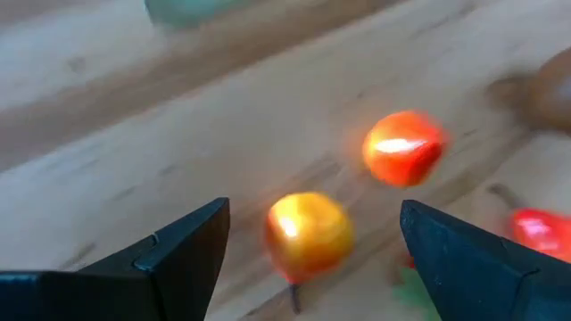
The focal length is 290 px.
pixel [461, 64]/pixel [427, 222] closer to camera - Pixel [427, 222].
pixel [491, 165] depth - 150 mm.
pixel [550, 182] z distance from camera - 161 mm.
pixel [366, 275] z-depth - 129 mm.
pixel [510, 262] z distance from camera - 60 mm.
